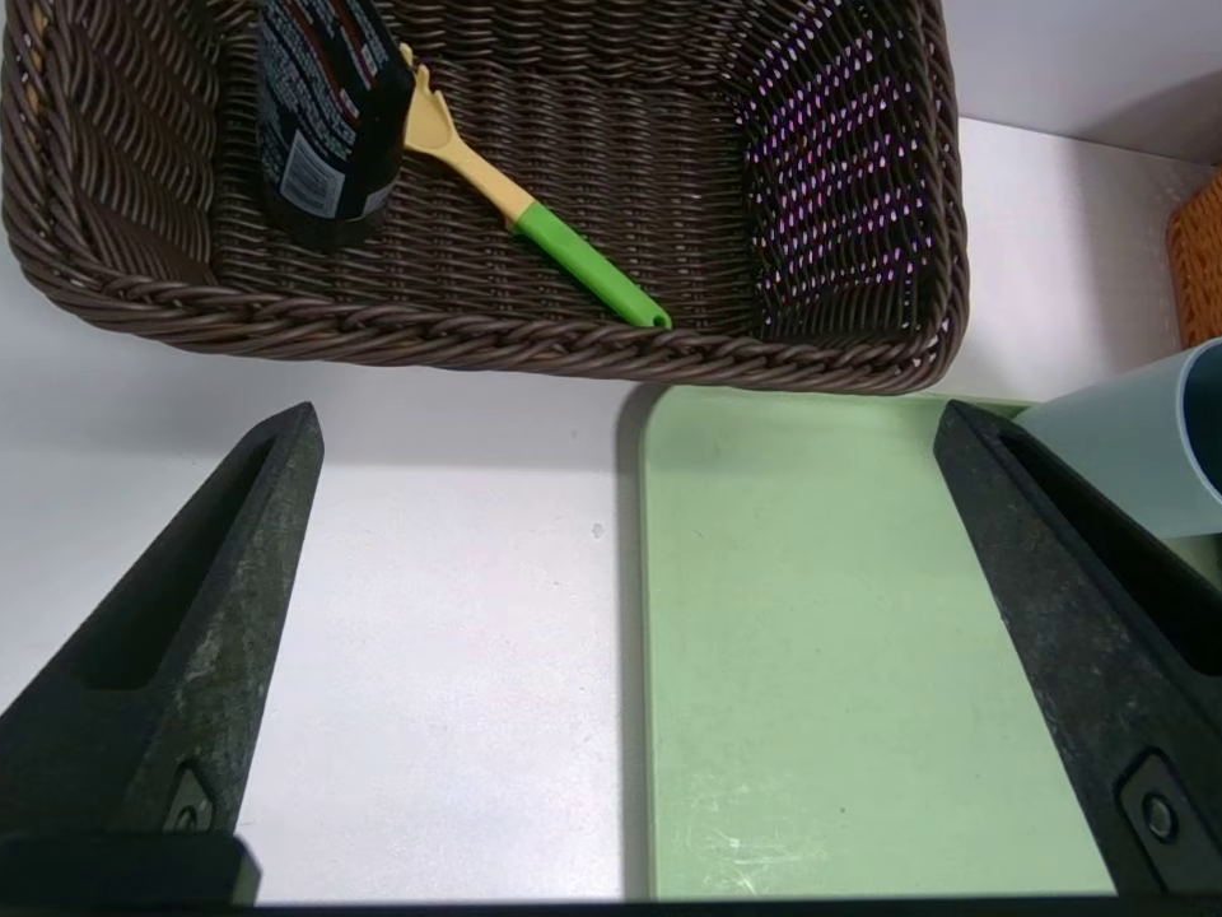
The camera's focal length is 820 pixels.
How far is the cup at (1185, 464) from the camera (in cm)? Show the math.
Real size: about 6.6 cm
Edge pixels: (1147, 365), (1211, 533)
Size in pixels = sqrt((1211 - 1147)^2 + (533 - 365)^2) = 180 px
Distance from the camera = focal length * real size / size in pixels = 820 * 6.6 / 180 = 30.1 cm
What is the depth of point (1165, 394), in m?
0.30
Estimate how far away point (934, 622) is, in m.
0.36
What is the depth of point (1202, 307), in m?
0.43
